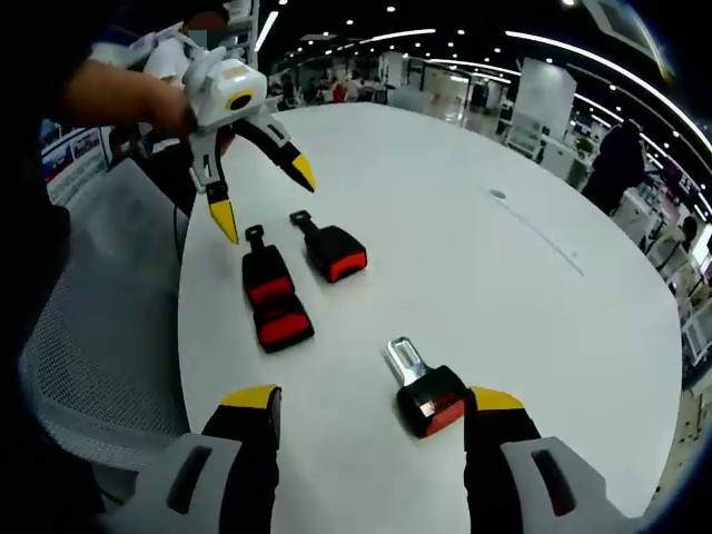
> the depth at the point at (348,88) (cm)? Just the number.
375.9
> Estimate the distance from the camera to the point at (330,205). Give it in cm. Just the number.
37.5
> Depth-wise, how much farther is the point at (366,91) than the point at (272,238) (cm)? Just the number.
351.7
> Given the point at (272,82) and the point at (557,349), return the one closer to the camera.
point at (557,349)
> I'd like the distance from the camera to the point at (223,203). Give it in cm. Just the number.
21.0
